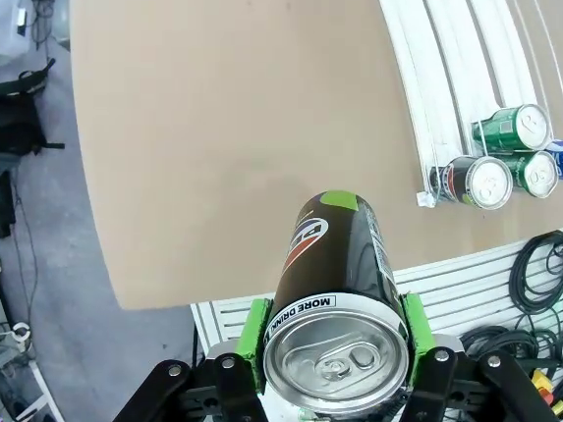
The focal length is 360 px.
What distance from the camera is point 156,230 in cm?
52.0

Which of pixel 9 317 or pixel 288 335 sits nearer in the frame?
pixel 288 335

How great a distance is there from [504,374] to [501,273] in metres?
0.662

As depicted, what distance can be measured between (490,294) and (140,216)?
676 millimetres

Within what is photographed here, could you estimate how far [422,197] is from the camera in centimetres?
47.1

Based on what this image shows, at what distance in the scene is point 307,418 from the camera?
24.18 inches

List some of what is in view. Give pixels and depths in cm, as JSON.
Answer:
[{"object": "can", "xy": [338, 262], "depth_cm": 13.4}]

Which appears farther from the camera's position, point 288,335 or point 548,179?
point 548,179

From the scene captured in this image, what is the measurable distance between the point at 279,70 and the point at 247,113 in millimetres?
76

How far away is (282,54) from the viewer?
0.466 meters

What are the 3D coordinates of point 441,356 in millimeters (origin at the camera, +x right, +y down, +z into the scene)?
(50, 45, 97)

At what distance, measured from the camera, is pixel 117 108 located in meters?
0.499

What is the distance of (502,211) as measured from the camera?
467 millimetres

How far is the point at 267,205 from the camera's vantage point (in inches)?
19.62

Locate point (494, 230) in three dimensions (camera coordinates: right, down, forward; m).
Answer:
(0.322, 0.030, 0.473)

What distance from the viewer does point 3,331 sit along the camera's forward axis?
1515 mm

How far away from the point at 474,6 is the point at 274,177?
0.405 meters

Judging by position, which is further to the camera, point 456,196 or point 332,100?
point 332,100
